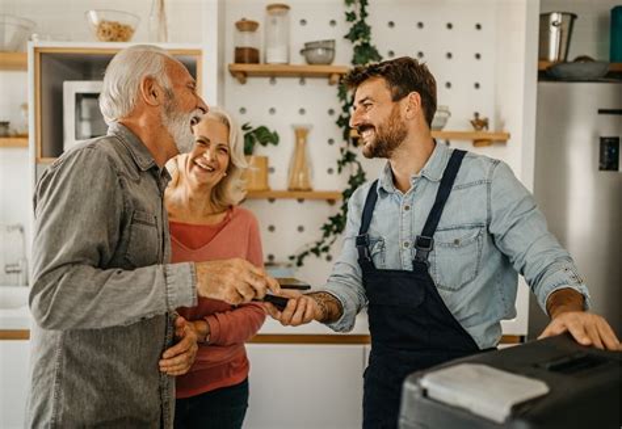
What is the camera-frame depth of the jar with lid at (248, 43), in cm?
304.3
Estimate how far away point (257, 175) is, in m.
3.031
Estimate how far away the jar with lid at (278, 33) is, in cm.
309.6
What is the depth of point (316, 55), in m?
2.996
